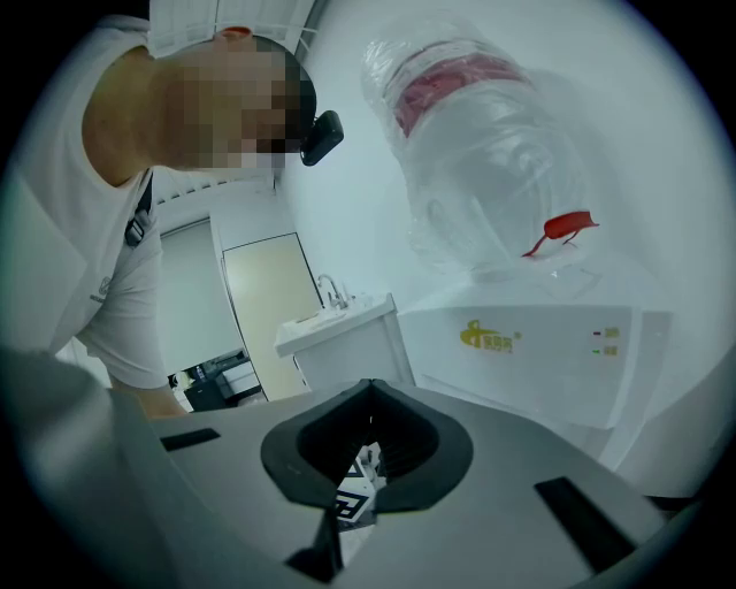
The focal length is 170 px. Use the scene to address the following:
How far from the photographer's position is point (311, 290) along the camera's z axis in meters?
1.797

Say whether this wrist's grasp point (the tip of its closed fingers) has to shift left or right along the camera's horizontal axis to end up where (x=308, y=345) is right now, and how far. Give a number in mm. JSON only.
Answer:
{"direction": "left", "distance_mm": 208}

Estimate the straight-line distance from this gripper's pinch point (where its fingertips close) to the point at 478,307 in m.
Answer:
0.116

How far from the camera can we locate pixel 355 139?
59.6cm

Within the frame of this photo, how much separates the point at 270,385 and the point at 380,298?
1.455m

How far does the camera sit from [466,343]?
0.160m

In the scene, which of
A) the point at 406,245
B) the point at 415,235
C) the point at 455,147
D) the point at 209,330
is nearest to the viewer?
the point at 455,147

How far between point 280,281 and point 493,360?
1.898 meters

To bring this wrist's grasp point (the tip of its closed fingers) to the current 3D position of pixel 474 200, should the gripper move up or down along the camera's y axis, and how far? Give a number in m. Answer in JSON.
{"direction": "up", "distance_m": 0.149}

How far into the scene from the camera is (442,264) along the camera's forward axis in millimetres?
276

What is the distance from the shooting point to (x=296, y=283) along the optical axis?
1760 millimetres

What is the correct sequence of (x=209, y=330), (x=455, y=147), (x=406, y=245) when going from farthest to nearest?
(x=209, y=330)
(x=406, y=245)
(x=455, y=147)

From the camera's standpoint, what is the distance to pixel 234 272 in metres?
1.543

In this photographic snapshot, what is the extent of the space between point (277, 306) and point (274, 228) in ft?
3.655

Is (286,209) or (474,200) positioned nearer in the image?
(474,200)

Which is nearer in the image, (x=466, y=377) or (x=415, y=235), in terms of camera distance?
(x=466, y=377)

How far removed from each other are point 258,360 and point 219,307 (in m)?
1.071

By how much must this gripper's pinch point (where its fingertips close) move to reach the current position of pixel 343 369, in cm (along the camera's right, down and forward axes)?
(-10.0, 25.2, 54.6)

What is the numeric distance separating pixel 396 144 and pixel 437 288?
409 mm

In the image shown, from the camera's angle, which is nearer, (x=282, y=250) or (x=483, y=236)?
(x=483, y=236)

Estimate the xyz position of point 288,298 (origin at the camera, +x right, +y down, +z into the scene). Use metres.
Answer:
(-0.841, 0.057, 1.685)

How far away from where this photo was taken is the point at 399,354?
78.9cm

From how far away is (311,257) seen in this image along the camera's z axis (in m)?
1.676

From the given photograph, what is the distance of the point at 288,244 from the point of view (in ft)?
6.061

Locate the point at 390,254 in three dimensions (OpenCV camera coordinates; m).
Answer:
(0.079, -0.149, 0.667)

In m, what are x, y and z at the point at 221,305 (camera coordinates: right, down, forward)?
(-1.918, 0.161, 1.842)

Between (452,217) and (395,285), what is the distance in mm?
522
